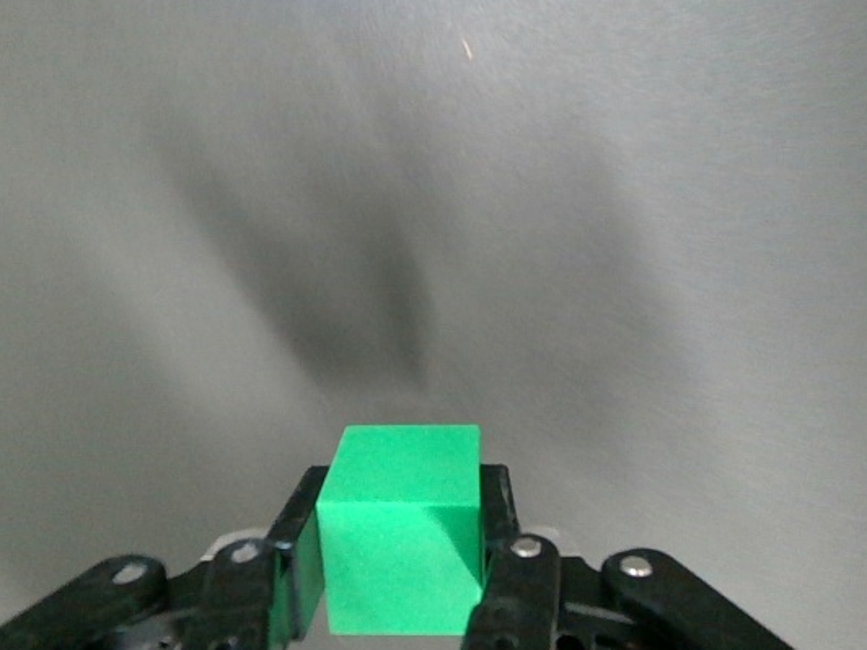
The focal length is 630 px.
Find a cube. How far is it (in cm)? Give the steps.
Location: (400, 499)
Opposite edges: (399, 426), (399, 632)
Size in pixels = 632 - 426 = 206 px
Real size ≈ 4.6 cm
Distance from the camera = focal length * real size / size in pixels = 630 * 4.6 / 206 = 14.1 cm
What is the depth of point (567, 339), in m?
0.195
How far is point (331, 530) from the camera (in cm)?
13.0
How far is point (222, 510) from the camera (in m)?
0.228
